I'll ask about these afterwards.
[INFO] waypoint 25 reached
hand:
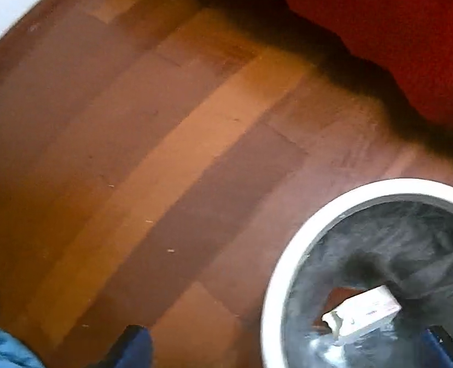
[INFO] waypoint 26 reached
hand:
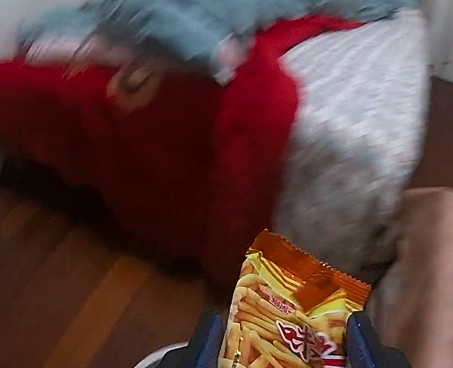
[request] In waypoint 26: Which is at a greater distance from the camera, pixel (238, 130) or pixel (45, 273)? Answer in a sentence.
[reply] Pixel (45, 273) is further away.
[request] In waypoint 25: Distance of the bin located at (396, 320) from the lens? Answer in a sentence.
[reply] That's 40.7 cm.
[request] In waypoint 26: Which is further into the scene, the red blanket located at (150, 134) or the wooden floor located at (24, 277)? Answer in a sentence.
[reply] The wooden floor sits farther back.
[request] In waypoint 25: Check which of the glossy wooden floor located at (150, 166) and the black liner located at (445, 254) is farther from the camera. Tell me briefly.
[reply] Farther: the glossy wooden floor
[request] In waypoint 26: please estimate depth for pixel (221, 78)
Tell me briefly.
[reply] 58.8 cm or so.
